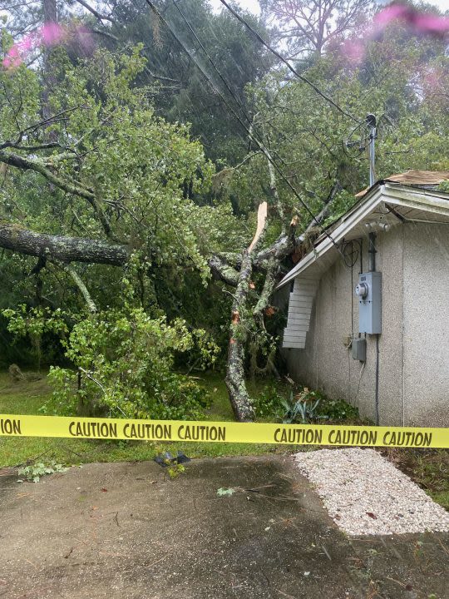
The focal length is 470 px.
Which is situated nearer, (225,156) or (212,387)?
(212,387)

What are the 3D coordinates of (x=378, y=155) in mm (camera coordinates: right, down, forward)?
(2897, -2694, 8844)

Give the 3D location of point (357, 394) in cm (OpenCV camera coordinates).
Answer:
(175, 126, 621)

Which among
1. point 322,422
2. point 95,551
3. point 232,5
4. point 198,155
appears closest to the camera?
point 95,551

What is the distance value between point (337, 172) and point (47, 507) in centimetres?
743

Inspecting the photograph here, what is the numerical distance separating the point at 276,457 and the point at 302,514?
1.26 meters

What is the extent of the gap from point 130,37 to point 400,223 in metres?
13.0

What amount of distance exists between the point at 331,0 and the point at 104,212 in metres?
14.3

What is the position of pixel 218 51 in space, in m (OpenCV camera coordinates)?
(-0.18, -7.01, 13.34)

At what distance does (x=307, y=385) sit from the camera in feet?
27.2

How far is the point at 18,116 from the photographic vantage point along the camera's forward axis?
784 centimetres

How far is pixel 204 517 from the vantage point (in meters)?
3.60

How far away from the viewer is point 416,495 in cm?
394

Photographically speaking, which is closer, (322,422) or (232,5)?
(322,422)

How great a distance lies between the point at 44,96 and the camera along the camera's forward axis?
15.6m

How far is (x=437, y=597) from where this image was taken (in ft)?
8.63

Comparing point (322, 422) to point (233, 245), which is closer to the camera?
point (322, 422)

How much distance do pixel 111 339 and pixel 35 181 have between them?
755 centimetres

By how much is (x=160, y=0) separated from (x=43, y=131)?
3394 millimetres

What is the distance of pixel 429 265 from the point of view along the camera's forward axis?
5023 mm

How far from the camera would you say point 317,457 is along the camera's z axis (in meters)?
4.84

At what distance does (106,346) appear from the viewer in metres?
5.91

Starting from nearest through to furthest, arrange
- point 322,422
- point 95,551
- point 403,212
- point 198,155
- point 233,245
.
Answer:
point 95,551
point 403,212
point 322,422
point 198,155
point 233,245
